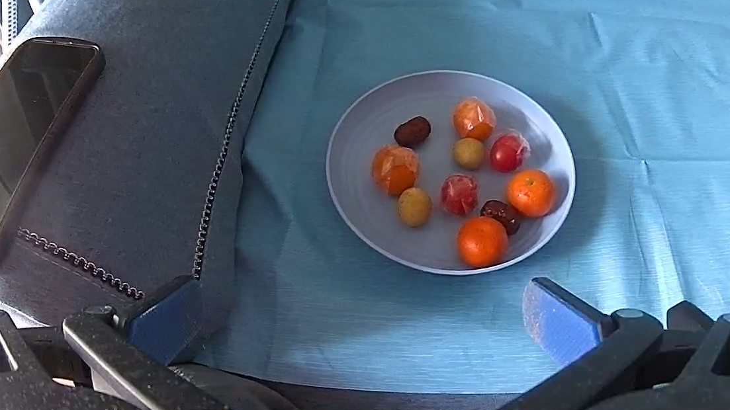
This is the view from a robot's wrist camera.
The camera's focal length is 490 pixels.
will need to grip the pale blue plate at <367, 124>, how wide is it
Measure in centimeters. Approx. 19.8 cm.
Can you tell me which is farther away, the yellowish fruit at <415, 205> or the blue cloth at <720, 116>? The blue cloth.
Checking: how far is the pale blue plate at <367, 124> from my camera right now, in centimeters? Approx. 41.9 cm.
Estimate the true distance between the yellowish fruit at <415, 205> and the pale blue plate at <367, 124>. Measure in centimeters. Approx. 9.2 cm.
